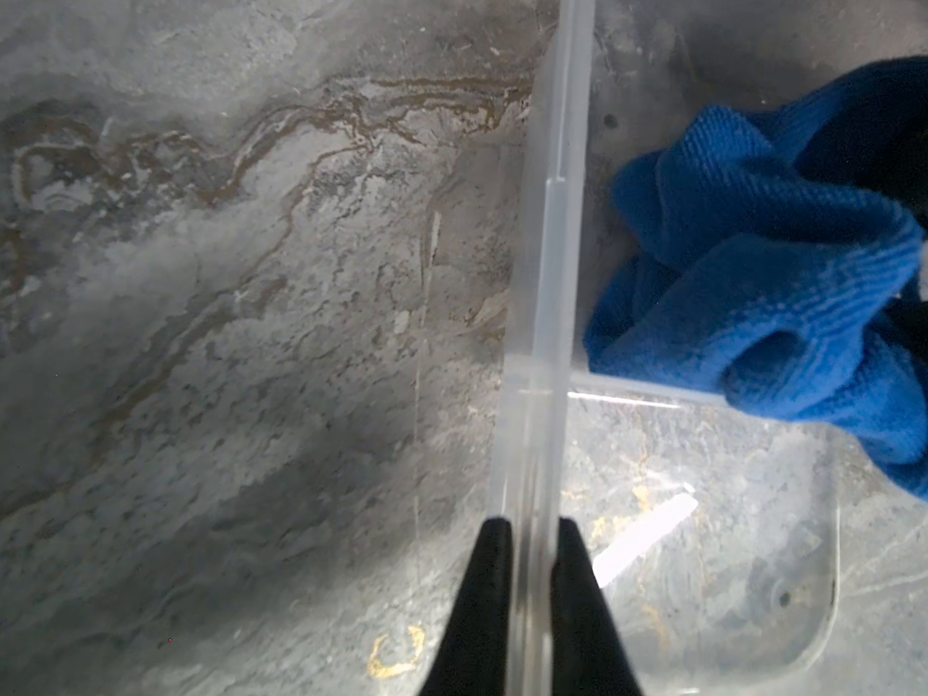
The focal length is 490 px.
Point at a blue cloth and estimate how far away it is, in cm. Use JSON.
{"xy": [726, 185], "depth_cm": 9.7}
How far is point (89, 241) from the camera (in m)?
0.114
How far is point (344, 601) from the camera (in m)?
0.123
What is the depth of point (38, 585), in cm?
10.5
